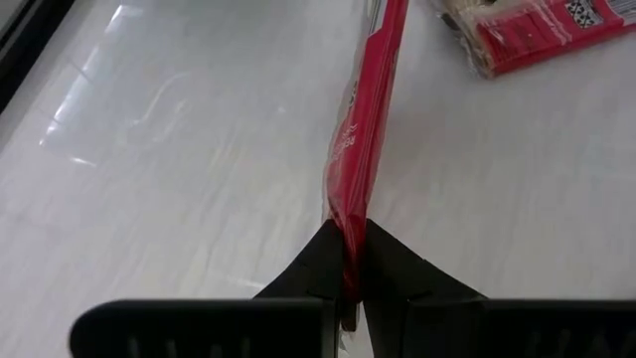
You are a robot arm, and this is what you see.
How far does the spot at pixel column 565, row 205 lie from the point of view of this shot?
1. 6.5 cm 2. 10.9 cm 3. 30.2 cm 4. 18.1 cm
4.
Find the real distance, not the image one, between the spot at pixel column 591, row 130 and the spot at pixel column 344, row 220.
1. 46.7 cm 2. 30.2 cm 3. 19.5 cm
3.
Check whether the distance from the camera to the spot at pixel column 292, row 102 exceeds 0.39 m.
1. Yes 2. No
2.
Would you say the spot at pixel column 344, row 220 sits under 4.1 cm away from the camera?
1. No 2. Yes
1.
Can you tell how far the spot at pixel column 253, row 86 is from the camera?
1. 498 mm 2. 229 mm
2.
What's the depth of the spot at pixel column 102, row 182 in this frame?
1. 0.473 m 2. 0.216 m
2.
